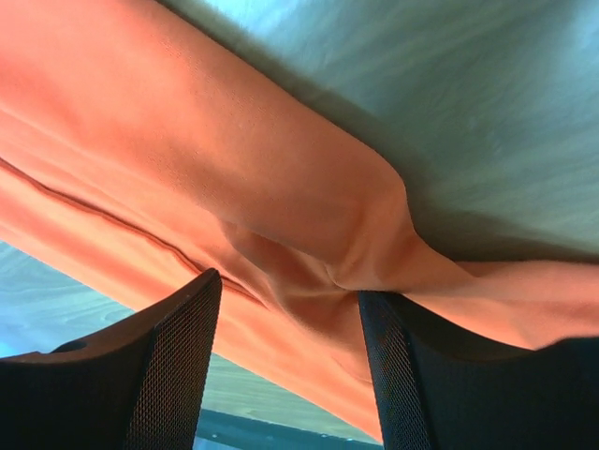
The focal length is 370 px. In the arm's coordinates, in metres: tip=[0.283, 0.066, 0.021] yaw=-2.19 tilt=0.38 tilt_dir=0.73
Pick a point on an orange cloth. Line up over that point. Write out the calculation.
Orange cloth: pixel (156, 163)
Going straight down, the gripper lands at: (287, 275)
Offset right in the image: about -0.044 m
Offset up in the image: about 0.047 m
Image right, in the arm's axes = (cos(yaw), sin(yaw)) = (cos(-2.19), sin(-2.19)) = (-0.580, -0.814)
Image up, in the arm's axes = (-sin(yaw), cos(yaw)) = (0.814, -0.580)
Move = offset right * image right + offset up * image up = -0.044 * (-0.580, -0.814) + 0.047 * (0.814, -0.580) = (0.064, 0.009) m
Goal = tip + move = (0.283, 0.066) + (0.064, 0.009) = (0.347, 0.075) m
Distance to move = sqrt(0.064^2 + 0.009^2) = 0.065 m
Lined up already (within 0.02 m)? 0.065 >= 0.02, so no
